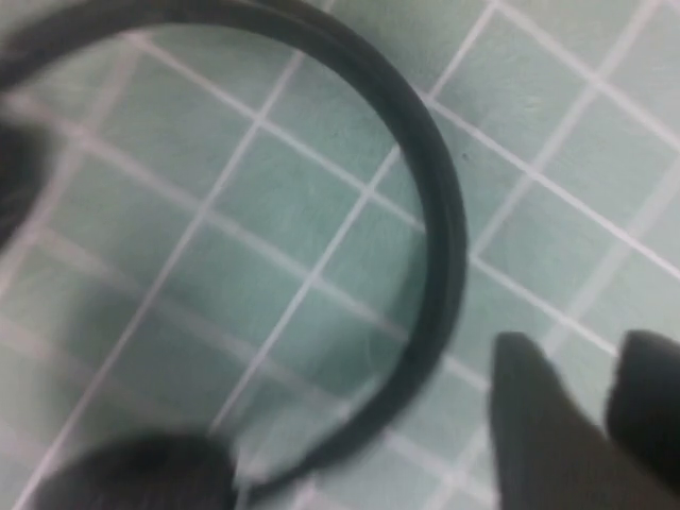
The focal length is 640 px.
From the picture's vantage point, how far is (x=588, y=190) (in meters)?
0.295

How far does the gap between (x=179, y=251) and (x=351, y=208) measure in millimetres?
78

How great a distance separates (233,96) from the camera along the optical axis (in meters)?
0.274

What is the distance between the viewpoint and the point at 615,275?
0.298 m

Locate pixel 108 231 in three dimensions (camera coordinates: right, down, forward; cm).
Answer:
(-9.6, -1.3, 27.9)

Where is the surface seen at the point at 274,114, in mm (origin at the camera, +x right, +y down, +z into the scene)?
(-25, -64, 279)

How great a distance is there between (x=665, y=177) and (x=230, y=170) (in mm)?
199

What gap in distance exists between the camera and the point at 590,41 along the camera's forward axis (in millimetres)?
292

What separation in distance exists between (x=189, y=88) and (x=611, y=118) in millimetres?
190

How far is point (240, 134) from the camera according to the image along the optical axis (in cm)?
28.0

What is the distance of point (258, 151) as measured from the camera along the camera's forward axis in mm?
279

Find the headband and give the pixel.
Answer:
(438, 223)

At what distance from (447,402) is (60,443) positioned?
0.566 feet

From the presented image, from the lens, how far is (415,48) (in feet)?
0.920

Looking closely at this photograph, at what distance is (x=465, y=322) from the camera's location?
29.3 cm
